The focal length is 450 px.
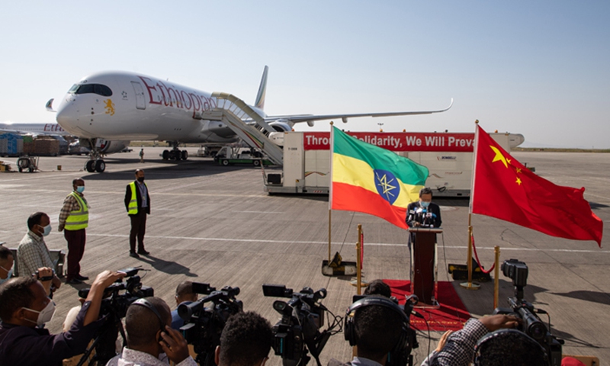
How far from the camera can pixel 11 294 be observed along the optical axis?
3158 mm

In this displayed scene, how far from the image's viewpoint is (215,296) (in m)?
3.52

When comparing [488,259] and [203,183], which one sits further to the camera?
[203,183]

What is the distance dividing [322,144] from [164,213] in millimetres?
6961

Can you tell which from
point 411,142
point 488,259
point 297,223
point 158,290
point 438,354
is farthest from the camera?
point 411,142

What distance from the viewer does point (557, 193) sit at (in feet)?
22.7

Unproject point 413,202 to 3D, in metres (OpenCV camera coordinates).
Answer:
(1.82, 0.33, 7.60)

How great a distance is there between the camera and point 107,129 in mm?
25219

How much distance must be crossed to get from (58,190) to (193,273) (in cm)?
1453

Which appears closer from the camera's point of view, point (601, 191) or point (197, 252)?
point (197, 252)

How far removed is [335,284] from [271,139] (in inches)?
582

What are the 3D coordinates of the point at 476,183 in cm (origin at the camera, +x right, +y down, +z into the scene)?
(269, 1, 711)

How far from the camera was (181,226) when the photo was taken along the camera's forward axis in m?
12.6

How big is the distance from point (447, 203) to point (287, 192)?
257 inches

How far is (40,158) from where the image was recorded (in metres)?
45.2

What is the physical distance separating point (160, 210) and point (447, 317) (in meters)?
11.4

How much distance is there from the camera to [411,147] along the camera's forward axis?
719 inches

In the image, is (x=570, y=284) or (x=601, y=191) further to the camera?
(x=601, y=191)

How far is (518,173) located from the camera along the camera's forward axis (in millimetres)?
7035

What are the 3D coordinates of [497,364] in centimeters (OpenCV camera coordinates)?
(97, 91, 228)

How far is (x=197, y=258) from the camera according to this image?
9391 mm

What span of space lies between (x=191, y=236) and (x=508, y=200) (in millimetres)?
7550

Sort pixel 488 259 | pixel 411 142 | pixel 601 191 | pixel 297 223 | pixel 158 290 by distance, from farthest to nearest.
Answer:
pixel 601 191, pixel 411 142, pixel 297 223, pixel 488 259, pixel 158 290
